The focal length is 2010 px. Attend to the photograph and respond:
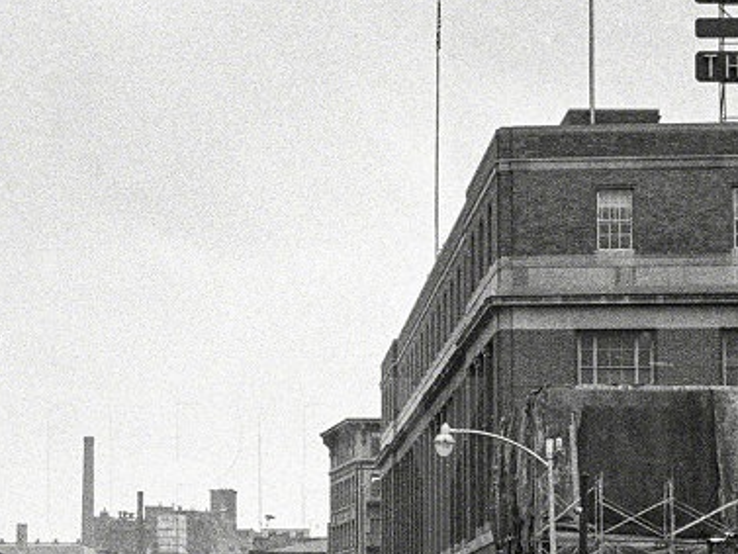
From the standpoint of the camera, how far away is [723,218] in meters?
73.4

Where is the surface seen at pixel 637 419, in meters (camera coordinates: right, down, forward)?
(8.17, 4.41, 62.88)

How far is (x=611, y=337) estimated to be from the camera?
73605mm

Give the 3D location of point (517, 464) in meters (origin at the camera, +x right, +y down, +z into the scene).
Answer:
(5.01, 6.39, 68.99)

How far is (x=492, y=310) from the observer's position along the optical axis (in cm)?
7358

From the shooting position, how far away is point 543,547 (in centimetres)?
6424

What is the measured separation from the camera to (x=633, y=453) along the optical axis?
6263 cm

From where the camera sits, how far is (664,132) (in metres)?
73.1

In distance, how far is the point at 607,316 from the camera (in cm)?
7337

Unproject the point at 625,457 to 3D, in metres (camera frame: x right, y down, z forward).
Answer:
(7.79, 5.53, 62.59)

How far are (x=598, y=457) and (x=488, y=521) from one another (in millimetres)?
14923

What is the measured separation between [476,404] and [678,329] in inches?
394

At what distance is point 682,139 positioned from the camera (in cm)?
7322

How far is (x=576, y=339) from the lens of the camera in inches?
2884

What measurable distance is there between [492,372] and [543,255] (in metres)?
5.03
